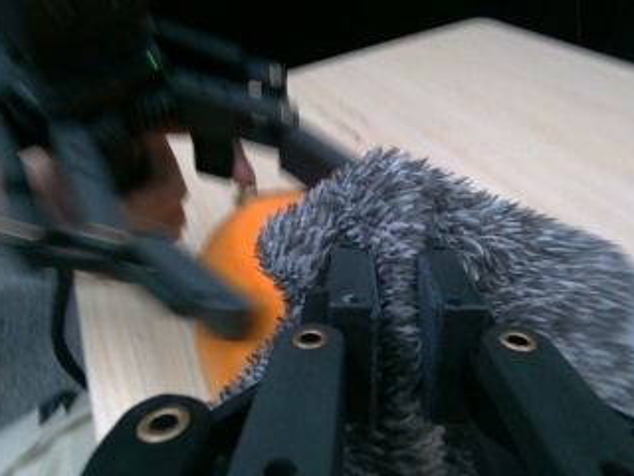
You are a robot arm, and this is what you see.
### how far away is point (216, 298) from the camera in this shot
That's 119 millimetres.

### What depth does the camera see point (105, 379) at?
Point (105, 379) sits about 248 millimetres away.

### Can you tell if point (583, 159) is more than 280 millimetres away from the camera? Write 1 for yes and 0 for no.
1

